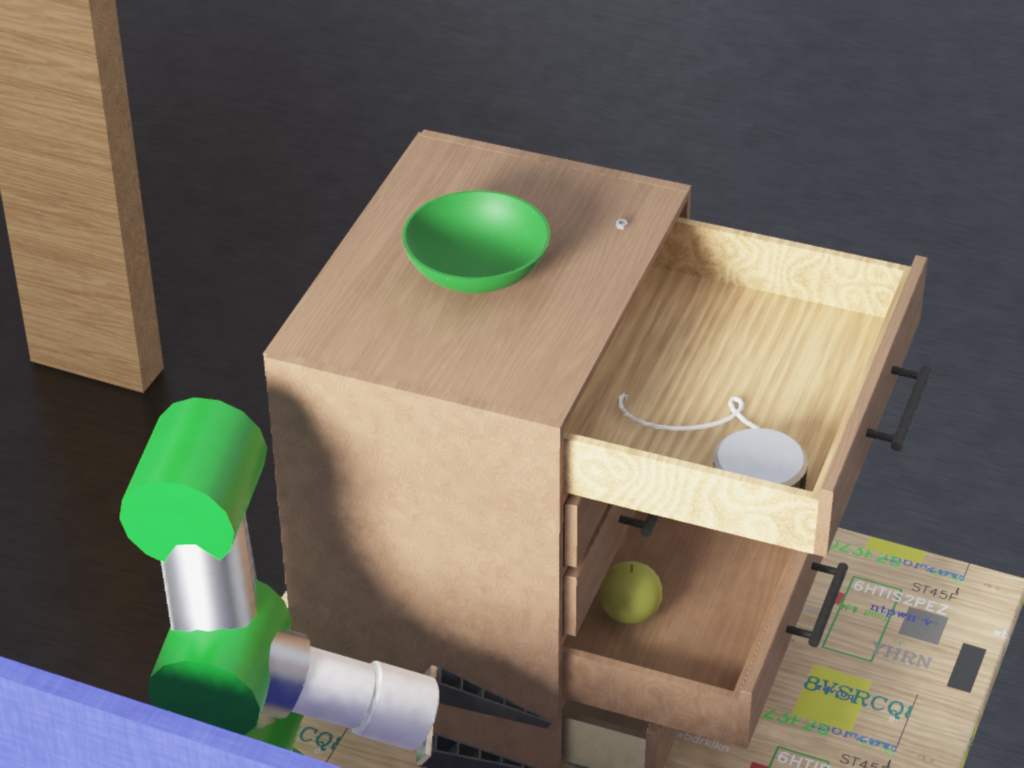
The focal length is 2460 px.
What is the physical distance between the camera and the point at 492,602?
234.0cm

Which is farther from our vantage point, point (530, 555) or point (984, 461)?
point (984, 461)

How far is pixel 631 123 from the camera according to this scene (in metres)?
4.58

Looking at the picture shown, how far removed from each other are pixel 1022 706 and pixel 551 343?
148.4cm

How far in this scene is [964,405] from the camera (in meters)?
3.97

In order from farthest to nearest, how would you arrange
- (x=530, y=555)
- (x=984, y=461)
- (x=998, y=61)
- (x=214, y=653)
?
1. (x=998, y=61)
2. (x=984, y=461)
3. (x=530, y=555)
4. (x=214, y=653)

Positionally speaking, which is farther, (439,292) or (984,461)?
(984,461)

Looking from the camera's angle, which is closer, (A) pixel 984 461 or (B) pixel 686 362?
(B) pixel 686 362

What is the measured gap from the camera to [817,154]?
4501 mm

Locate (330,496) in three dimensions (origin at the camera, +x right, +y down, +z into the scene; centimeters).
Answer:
(-17.2, 10.7, 232.9)

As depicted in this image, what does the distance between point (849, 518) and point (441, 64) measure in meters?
1.43

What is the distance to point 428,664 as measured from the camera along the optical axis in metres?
2.43

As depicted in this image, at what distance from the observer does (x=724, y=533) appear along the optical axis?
8.494 feet

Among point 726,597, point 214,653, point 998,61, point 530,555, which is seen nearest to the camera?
point 214,653

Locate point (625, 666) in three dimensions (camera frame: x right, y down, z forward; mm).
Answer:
(109, 271, 2361)

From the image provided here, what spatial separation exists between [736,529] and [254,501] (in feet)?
5.67

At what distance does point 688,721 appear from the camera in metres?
2.37

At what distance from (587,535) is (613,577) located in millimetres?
170

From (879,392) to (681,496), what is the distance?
218 mm

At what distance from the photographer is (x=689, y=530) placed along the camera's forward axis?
259.3 cm

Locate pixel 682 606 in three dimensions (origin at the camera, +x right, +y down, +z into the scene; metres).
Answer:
(0.174, 0.227, 2.508)

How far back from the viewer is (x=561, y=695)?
2.40 metres

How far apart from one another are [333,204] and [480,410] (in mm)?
2256
